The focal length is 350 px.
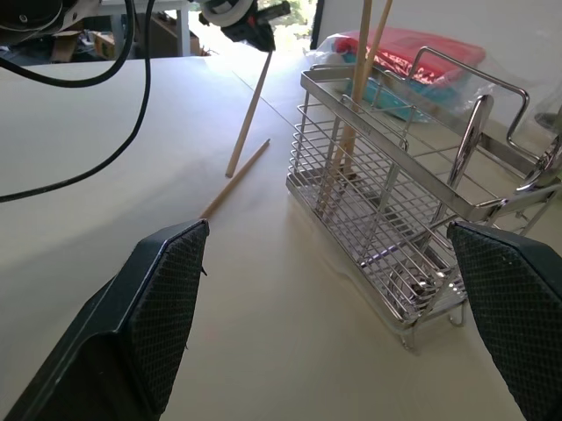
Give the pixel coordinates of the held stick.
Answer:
(249, 114)

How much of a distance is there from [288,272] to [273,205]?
9.2 centimetres

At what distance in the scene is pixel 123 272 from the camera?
0.068 metres

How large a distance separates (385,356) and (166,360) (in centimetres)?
22.5

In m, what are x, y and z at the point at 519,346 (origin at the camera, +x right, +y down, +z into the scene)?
(0.050, 0.028, 0.070)

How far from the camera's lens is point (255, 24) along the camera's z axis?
13.70 inches

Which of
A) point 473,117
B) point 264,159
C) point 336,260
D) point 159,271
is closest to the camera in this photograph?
point 159,271

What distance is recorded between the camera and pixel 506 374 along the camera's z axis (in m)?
0.075

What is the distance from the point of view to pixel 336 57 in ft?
2.014

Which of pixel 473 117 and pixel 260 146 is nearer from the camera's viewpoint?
pixel 473 117

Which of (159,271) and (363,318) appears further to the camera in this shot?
(363,318)

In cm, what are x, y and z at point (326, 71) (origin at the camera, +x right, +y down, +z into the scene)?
(4.6, -12.9, 31.9)

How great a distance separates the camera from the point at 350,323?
27.6 cm

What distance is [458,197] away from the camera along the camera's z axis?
0.190 m

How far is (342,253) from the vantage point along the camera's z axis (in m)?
0.325

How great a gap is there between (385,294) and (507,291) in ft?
0.747

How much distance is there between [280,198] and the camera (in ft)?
1.280

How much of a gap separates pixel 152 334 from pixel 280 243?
0.902 ft
